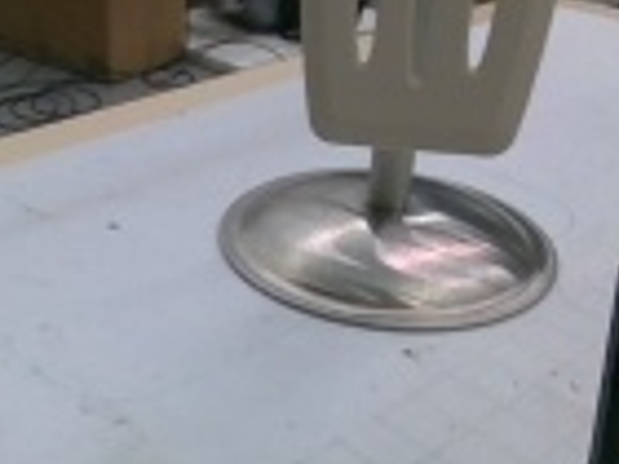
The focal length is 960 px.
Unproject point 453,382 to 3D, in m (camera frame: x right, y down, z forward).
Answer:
(0.051, 0.055, 0.360)

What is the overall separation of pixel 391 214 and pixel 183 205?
0.334 ft

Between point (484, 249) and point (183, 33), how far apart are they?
2.216 meters

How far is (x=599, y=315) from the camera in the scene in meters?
0.410

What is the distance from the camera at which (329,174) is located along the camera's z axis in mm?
499

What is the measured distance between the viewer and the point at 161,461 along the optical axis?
0.306 m

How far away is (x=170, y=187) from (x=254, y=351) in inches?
5.84

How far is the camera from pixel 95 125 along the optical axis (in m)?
0.582

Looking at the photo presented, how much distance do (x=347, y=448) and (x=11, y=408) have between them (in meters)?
0.115

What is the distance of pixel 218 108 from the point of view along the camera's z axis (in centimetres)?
58.9

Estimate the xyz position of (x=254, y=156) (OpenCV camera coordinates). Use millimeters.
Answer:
(-32, -41, 527)

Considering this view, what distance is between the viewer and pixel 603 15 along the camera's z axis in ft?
2.746

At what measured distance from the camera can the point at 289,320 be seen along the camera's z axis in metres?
0.388

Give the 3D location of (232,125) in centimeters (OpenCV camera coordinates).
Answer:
(-4.7, -6.2, 56.4)

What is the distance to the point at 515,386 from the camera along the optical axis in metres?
0.361

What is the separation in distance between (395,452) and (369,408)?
0.077 feet

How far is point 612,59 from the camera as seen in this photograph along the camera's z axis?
712 mm
